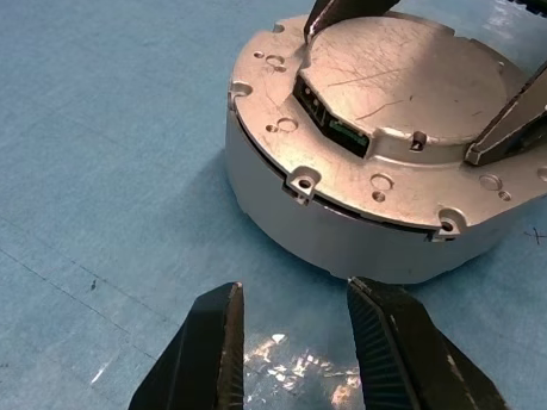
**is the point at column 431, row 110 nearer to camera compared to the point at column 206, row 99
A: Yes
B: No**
A

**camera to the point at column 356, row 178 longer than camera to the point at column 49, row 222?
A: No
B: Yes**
A

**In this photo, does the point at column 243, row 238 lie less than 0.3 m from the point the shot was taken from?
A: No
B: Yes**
B

